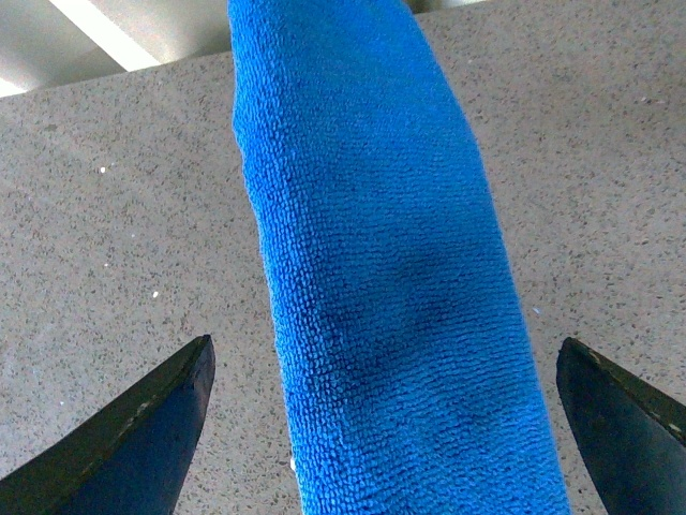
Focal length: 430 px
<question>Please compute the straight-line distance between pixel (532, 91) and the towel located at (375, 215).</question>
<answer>22.3 centimetres.</answer>
